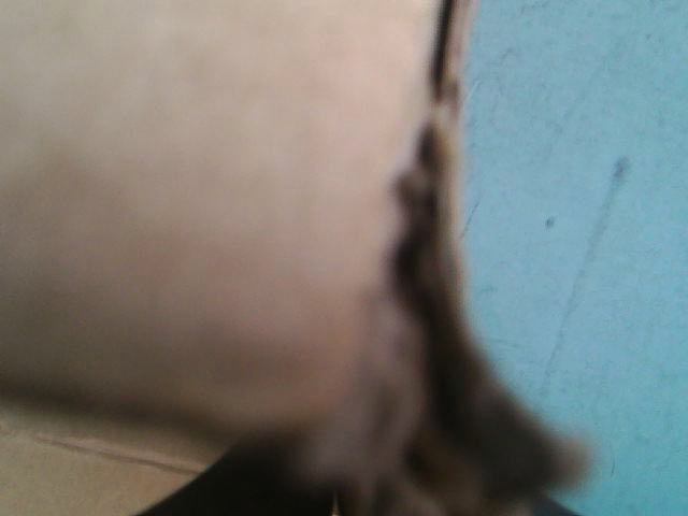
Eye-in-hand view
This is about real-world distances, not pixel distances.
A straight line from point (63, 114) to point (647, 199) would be 25 cm long.
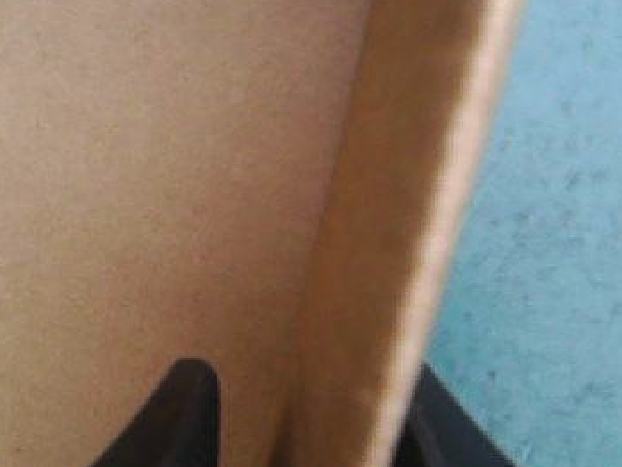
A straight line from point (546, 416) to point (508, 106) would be 7 cm long.
